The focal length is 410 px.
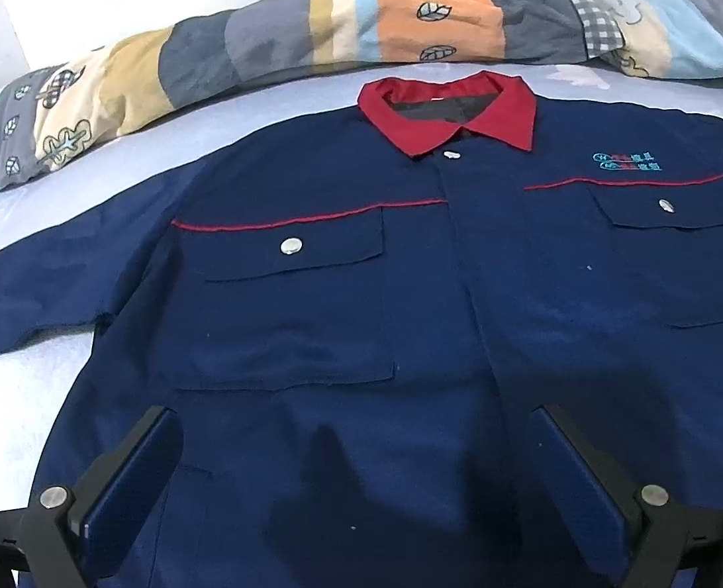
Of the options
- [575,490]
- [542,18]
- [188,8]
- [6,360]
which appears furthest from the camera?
[188,8]

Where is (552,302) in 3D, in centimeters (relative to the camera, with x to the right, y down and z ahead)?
(9.9, 0.4, 19.4)

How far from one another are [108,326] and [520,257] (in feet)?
0.840

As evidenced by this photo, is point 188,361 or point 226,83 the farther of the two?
point 226,83

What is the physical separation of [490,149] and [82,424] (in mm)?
343

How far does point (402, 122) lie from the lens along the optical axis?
0.348 m

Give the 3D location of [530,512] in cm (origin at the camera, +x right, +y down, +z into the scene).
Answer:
(6.4, 8.3, 12.8)

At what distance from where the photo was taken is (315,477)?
6.15 inches

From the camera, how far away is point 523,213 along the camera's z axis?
244mm

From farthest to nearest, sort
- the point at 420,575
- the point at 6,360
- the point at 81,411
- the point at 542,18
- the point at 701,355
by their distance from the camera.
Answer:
1. the point at 542,18
2. the point at 6,360
3. the point at 81,411
4. the point at 701,355
5. the point at 420,575

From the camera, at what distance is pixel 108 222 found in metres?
0.343

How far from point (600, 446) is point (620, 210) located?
0.171 meters

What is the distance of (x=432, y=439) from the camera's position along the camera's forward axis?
159mm

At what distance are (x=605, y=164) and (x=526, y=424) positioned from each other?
0.771 ft

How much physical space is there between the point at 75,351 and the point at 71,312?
0.028 m

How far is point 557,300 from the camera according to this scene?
194 mm

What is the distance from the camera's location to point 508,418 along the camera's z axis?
15.5 centimetres

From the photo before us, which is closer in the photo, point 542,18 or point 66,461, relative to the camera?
point 66,461

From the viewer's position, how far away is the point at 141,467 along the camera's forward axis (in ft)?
0.262

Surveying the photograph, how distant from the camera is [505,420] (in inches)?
6.12

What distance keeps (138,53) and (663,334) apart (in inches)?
26.50

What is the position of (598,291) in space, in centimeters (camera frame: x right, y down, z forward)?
(12.8, -0.1, 19.4)

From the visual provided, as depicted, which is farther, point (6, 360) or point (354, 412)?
point (6, 360)
